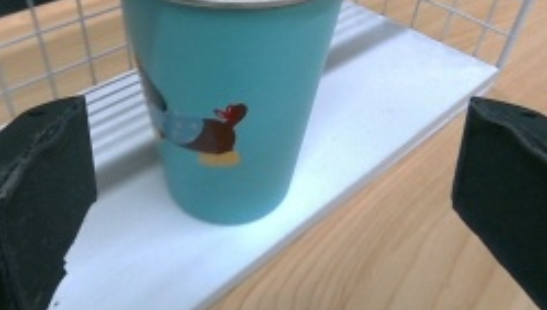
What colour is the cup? Teal
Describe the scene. A teal cup with a metal rim and a cartoon animal design stands on a white board over a light wooden surface. White wire mesh runs behind it, and two dark gripper fingers show at the left and right edges.
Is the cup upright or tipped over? Upright
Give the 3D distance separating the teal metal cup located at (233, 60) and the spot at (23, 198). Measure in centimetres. 8.7
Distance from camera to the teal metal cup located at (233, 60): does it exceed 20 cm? no
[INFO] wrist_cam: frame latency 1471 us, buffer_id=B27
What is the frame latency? 1471 us
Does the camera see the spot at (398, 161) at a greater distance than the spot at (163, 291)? yes
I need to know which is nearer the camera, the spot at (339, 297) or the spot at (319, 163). spot at (339, 297)
